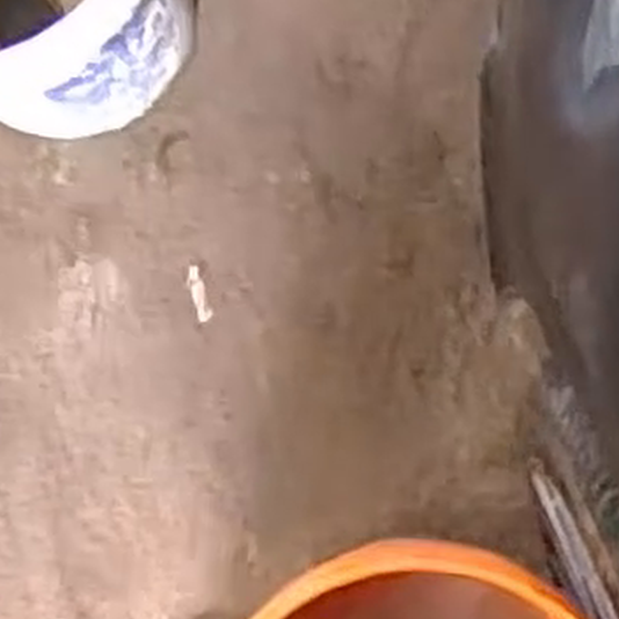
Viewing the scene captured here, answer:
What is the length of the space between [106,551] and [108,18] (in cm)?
50.7

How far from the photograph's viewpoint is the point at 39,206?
4.008 feet

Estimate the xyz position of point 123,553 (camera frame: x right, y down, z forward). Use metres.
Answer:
(-0.175, 0.230, 1.172)

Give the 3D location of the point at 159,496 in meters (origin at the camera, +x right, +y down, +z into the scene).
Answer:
(-0.143, 0.178, 1.175)

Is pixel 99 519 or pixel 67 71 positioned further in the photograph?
pixel 99 519

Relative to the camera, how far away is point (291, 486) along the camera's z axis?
3.772ft

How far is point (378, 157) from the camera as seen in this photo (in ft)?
3.903

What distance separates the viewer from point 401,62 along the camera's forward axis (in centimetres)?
120.0

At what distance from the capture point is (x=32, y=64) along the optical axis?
3.259ft

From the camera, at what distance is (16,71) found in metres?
0.995

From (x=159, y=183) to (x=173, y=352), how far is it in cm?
16.5

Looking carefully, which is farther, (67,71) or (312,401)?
(312,401)

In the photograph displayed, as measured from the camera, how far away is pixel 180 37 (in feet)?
3.828

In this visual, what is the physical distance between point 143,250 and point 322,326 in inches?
7.56

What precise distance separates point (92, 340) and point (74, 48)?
1.087 ft

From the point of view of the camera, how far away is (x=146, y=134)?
1.197m

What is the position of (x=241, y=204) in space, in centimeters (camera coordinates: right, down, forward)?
(-6.5, -10.2, 118.4)

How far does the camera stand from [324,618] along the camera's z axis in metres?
1.087

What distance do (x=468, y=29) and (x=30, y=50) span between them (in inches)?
17.23

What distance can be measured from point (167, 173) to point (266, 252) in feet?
0.410
